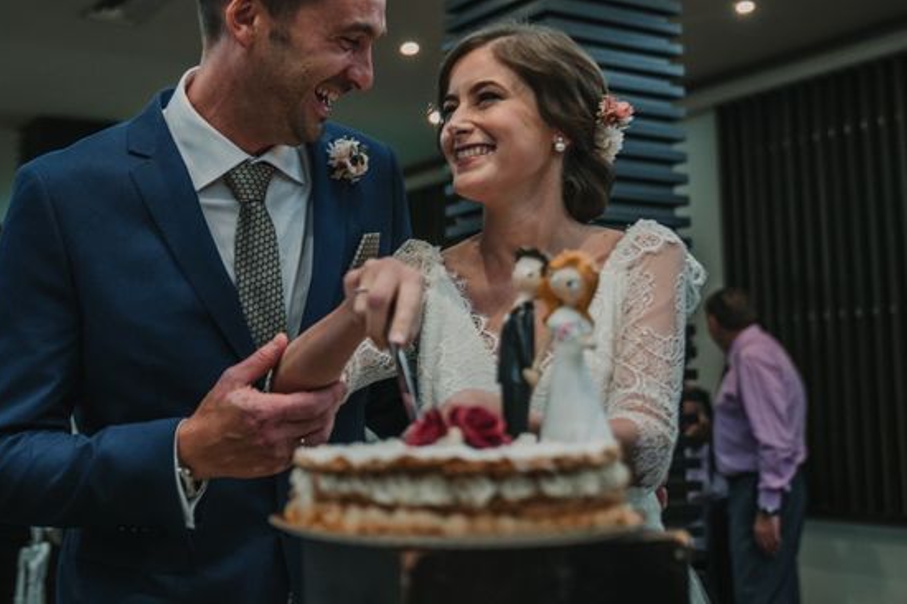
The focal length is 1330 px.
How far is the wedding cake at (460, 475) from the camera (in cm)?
117.8
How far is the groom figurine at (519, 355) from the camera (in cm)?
134.3
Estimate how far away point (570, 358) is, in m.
1.331
